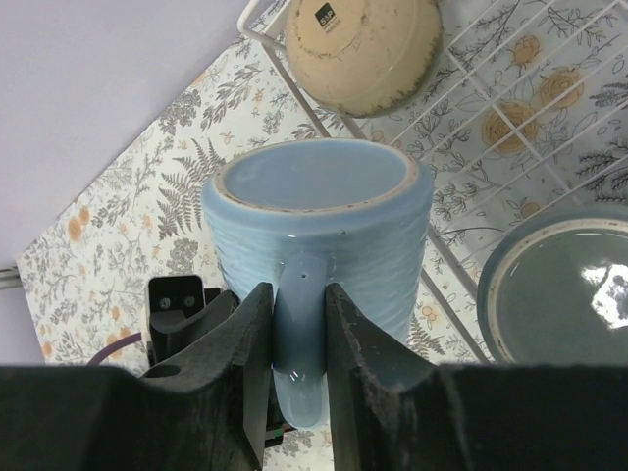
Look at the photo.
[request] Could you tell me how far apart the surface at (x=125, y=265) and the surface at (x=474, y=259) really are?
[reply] Roughly 483 mm.
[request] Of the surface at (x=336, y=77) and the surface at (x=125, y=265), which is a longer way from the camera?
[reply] The surface at (x=125, y=265).
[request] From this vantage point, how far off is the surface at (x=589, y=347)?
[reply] Roughly 198 mm.
